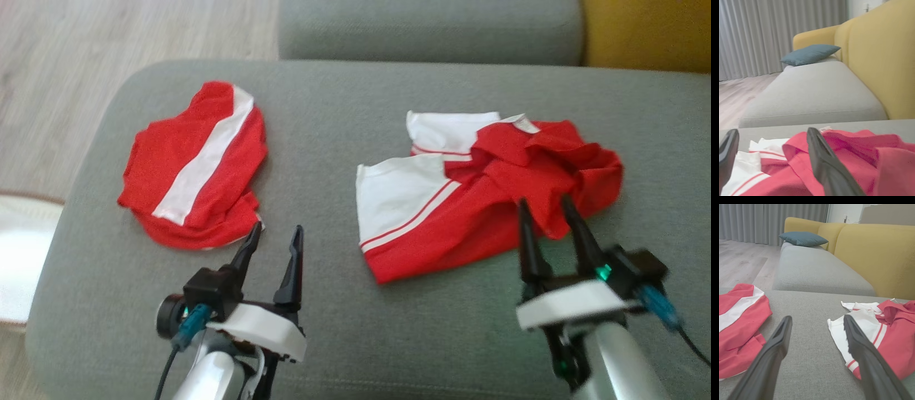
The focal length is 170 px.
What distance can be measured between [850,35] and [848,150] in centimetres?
137.5

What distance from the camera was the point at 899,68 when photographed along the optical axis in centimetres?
58.5

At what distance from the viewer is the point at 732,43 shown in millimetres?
3612

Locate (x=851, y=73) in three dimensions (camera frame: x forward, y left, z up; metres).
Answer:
(1.096, -0.191, 0.137)

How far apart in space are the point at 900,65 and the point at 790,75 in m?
0.720

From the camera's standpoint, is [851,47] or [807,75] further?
[851,47]

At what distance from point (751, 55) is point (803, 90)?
132.44 inches

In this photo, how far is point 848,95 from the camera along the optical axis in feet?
2.304

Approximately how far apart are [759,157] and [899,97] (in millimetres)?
497

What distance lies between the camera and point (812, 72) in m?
1.190

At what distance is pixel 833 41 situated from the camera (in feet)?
9.081

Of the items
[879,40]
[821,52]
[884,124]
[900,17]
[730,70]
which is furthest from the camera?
[730,70]

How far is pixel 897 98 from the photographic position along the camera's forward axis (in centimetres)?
61.2

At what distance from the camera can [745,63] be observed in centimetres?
374.5

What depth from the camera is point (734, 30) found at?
353.6 cm

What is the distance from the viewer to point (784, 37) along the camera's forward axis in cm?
362.5

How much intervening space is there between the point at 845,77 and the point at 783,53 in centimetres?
298.0

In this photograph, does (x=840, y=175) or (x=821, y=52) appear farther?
(x=821, y=52)

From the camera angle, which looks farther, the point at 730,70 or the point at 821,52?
the point at 730,70

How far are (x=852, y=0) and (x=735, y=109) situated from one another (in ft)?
8.023

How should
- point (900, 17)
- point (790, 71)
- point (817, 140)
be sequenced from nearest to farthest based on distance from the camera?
point (817, 140), point (900, 17), point (790, 71)

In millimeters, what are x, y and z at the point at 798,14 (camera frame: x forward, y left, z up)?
(3509, 375, 1624)

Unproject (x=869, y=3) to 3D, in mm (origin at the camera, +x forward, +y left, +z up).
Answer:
(2133, -531, 1002)
